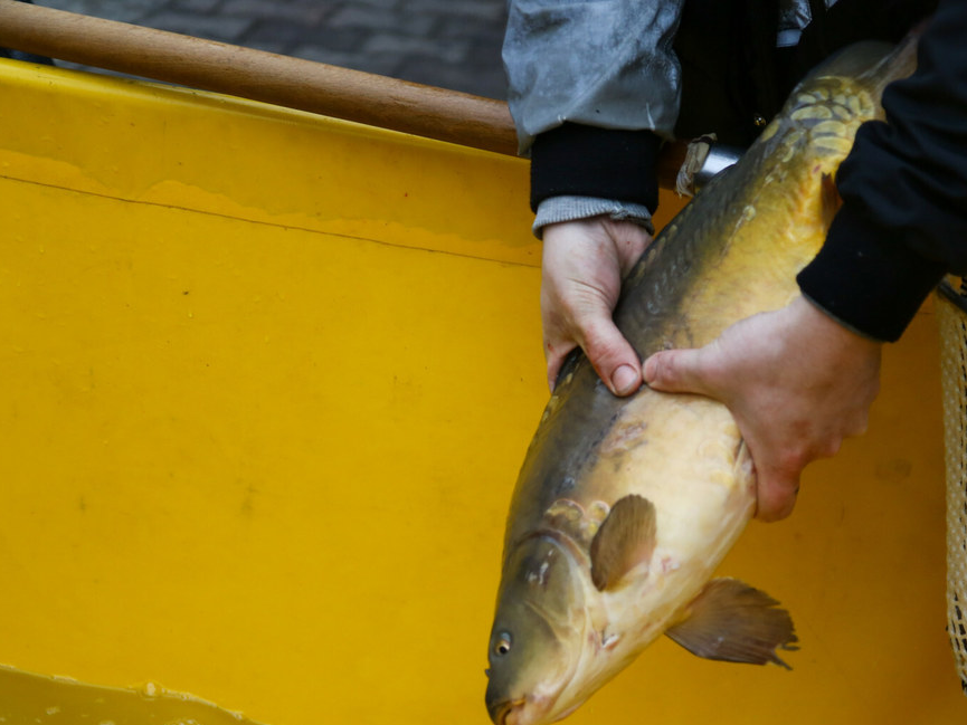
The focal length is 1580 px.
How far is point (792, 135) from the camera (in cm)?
121.1
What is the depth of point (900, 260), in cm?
107.3
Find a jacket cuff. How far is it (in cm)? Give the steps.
Position in the image: (869, 278)
Edge pixels: (816, 257), (923, 302)
Size in pixels = √((923 - 816)² + (302 - 257)²) = 116 px
Actual size ≈ 8.0 cm
Depth = focal length × actual size / size in pixels = 1580 × 8.0 / 116 = 109.0 cm
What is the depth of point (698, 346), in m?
1.193
